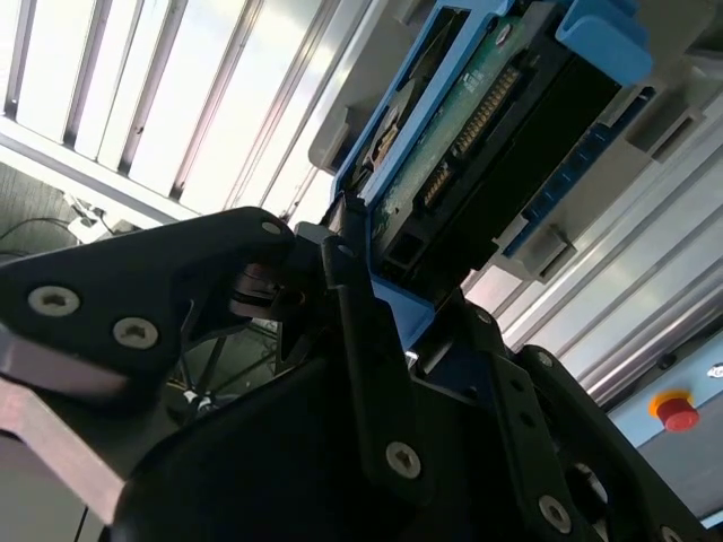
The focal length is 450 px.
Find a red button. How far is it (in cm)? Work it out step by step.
Location: (679, 417)
Opposite edges: (668, 400), (687, 429)
Size in pixels = √((687 − 668)² + (429 − 400)²) = 35 px
True size ≈ 2.9 cm
Depth = focal length × true size / size in pixels = 450 × 2.9 / 35 = 37.3 cm
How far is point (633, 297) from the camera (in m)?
0.38
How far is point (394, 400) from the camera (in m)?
0.07
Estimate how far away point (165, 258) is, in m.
0.08
